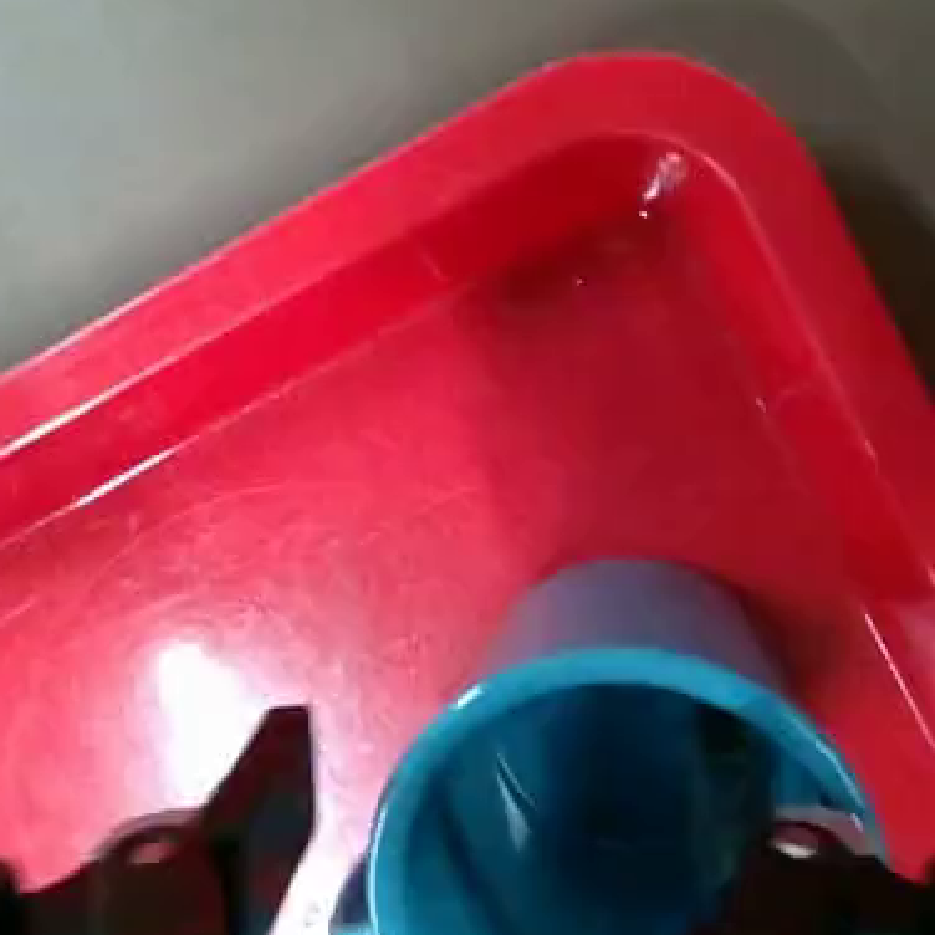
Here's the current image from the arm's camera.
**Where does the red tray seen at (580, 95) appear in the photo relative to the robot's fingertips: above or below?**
above

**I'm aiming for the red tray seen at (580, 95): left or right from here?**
right

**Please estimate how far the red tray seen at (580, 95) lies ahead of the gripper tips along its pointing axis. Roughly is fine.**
21 millimetres

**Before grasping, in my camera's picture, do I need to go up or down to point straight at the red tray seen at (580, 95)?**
up

